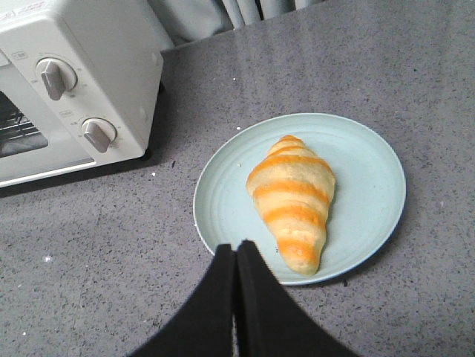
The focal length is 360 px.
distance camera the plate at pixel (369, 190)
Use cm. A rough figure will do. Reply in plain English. Seen from the camera, the plate at pixel (369, 190) lies at a depth of 35 centimetres.
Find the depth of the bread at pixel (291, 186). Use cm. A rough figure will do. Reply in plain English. The camera is separated from the bread at pixel (291, 186) by 32 centimetres.
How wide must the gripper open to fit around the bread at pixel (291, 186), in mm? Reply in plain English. The physical width of the bread at pixel (291, 186) comes out to 72 millimetres.
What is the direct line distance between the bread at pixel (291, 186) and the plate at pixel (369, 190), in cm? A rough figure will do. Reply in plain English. The distance of the bread at pixel (291, 186) from the plate at pixel (369, 190) is about 8 centimetres.
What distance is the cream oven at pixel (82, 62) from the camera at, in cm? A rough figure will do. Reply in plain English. In this image, the depth of the cream oven at pixel (82, 62) is roughly 34 centimetres.
